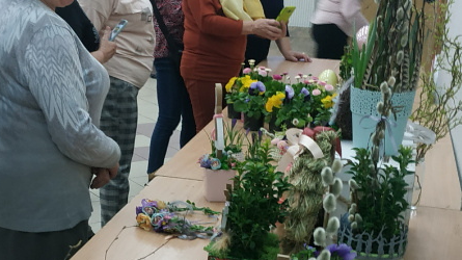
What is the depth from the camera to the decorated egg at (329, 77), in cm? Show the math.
Edge pixels: (319, 75), (337, 84)
Physical size across the view ≈ 9.8 cm
Size in the image = sqrt((337 - 319)^2 + (84 - 75)^2) = 20 px
Focal length ≈ 630 px
Depth = focal length * physical size / size in the image = 630 * 9.8 / 20 = 308.7 cm
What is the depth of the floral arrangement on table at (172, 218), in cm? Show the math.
Edge pixels: (135, 214), (219, 221)
Physical size across the view ≈ 23.2 cm
Size in the image = sqrt((219 - 135)^2 + (221 - 214)^2) = 84 px
Depth = focal length * physical size / size in the image = 630 * 23.2 / 84 = 174.0 cm
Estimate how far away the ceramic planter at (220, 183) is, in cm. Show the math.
Edge pixels: (219, 169), (219, 202)
Physical size across the view ≈ 9.9 cm
Size in the image = 202 - 169 = 33 px
Depth = focal length * physical size / size in the image = 630 * 9.9 / 33 = 189.0 cm
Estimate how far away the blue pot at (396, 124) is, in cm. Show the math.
Edge pixels: (393, 93), (393, 155)
Physical size across the view ≈ 16.0 cm
Size in the image = 155 - 93 = 62 px
Depth = focal length * physical size / size in the image = 630 * 16.0 / 62 = 162.6 cm
